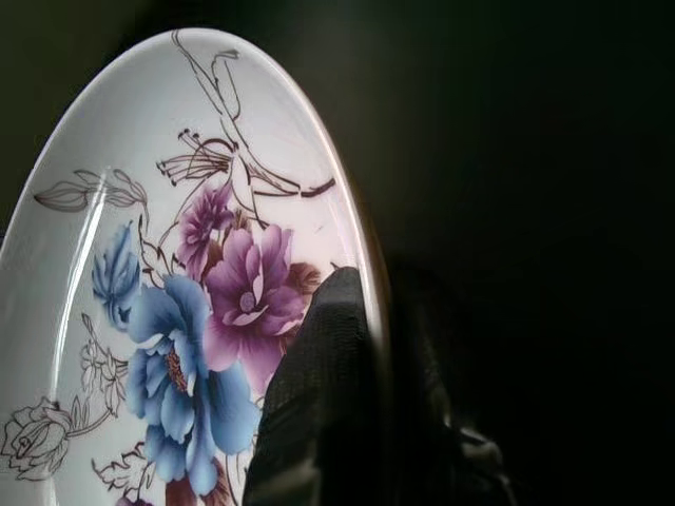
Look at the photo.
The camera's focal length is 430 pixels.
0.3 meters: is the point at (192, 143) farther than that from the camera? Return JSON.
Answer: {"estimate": false}
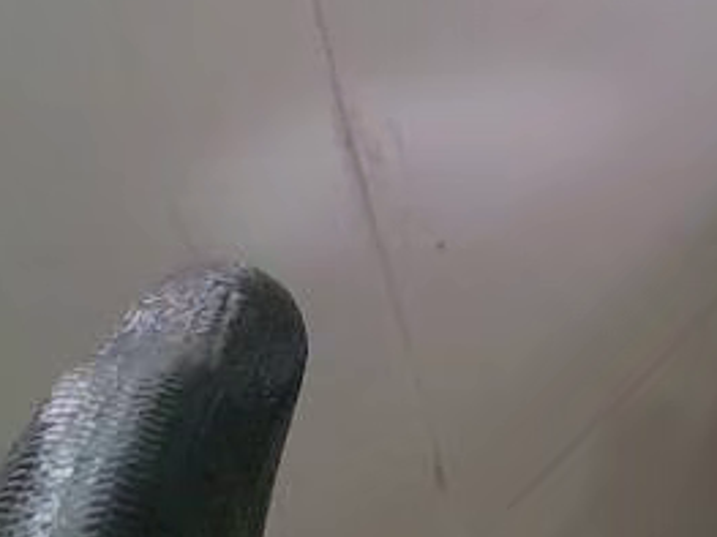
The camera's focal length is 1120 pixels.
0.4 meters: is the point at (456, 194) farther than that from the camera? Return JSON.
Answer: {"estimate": false}
